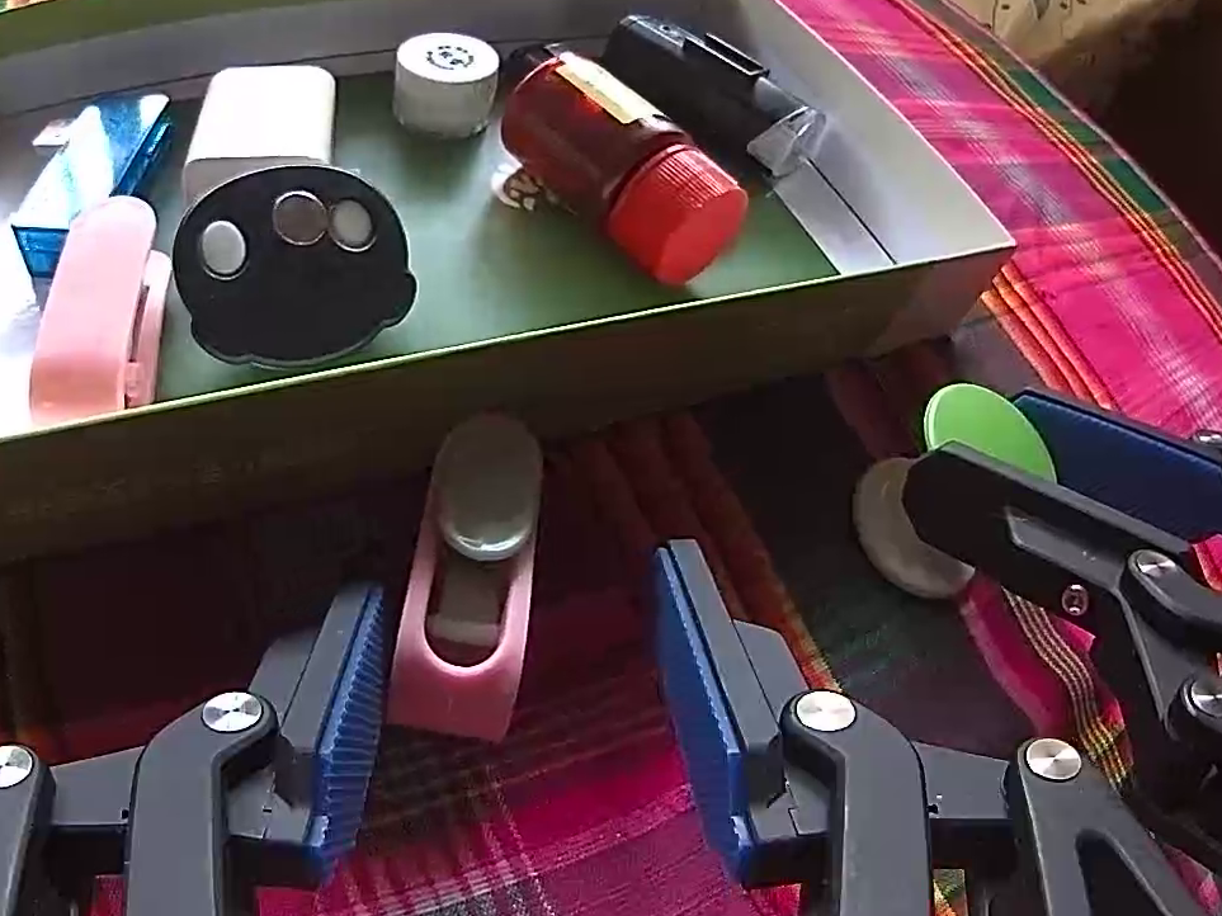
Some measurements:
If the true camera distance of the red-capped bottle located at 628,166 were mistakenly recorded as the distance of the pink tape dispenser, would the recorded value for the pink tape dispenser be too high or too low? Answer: too high
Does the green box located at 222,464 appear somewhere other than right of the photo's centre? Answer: yes
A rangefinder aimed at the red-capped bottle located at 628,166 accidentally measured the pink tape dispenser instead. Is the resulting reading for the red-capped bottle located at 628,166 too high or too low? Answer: too low
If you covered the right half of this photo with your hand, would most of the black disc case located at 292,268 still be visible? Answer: yes
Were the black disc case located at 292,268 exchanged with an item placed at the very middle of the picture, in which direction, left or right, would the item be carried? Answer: left
